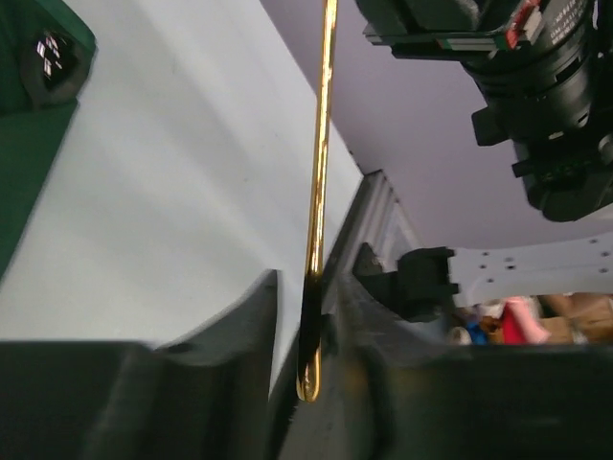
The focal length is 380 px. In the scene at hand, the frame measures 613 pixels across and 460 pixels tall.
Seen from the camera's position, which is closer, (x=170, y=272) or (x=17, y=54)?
(x=17, y=54)

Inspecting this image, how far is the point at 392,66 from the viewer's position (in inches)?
25.14

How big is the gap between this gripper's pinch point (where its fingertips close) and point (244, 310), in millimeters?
51

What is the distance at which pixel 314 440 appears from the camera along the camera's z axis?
0.415 m

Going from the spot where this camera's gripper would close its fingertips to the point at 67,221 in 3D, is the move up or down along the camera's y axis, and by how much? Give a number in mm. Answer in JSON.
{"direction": "up", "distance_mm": 26}

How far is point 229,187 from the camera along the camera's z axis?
41.0 cm

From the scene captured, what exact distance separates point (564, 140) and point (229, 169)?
12.26 inches

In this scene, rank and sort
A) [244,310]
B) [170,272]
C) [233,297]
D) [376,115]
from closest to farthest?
[244,310] < [170,272] < [233,297] < [376,115]

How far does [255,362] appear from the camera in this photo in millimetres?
79

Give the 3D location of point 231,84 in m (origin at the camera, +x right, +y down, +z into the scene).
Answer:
(-0.097, -0.183, 0.459)

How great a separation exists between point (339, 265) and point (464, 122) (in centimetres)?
35.9

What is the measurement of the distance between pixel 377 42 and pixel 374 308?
132 mm

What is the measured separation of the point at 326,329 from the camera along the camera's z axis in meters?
0.494

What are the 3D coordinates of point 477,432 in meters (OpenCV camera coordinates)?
(0.014, 0.016, 0.030)

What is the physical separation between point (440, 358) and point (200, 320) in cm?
32.8

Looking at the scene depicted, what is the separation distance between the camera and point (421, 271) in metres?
0.486

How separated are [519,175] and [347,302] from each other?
0.205m

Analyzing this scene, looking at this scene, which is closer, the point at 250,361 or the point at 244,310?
the point at 250,361

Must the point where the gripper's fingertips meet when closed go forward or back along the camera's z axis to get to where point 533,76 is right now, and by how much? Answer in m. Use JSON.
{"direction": "forward", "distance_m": 0.039}

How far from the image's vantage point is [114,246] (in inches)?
11.48

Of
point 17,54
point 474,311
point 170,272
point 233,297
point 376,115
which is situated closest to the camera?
point 17,54

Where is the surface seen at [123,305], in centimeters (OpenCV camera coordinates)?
(-14.4, 5.5, 28.6)

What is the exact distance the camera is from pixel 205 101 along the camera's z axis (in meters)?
0.416

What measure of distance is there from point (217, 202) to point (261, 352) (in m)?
0.321

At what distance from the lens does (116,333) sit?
27.7 cm

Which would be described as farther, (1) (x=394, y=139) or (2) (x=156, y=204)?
(1) (x=394, y=139)

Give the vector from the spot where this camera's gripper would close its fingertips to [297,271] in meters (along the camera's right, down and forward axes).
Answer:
(-0.014, 0.031, 0.323)
